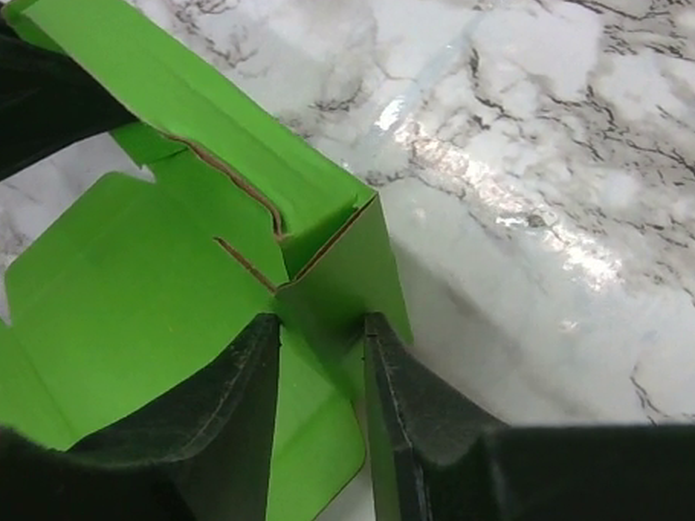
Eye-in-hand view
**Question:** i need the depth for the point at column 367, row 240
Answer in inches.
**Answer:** ~5 in

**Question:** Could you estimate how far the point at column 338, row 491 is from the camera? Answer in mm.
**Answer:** ~183 mm

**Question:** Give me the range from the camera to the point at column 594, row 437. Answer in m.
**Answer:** ~0.03 m

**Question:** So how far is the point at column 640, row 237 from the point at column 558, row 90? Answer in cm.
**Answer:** ~5 cm

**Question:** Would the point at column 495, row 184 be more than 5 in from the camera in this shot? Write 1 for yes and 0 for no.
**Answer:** 1

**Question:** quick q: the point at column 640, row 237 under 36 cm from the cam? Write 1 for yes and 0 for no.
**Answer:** 1

